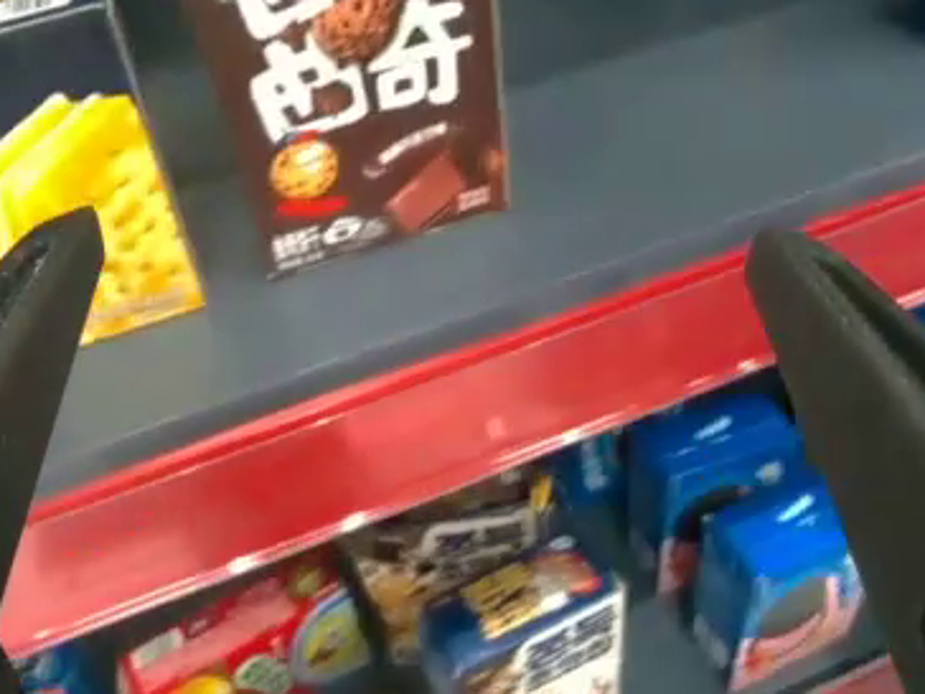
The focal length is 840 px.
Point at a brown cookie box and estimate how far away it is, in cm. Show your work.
Position in the image: (346, 41)
Edges: (202, 50), (496, 30)
Span in the image = sqrt((496 - 202)**2 + (50 - 30)**2) = 295 px
Real span ~ 9.0 cm
Distance from the camera = focal length * real span / span in the image = 840 * 9.0 / 295 = 25.6 cm
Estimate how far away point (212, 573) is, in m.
0.24
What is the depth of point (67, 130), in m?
0.23
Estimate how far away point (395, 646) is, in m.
0.58
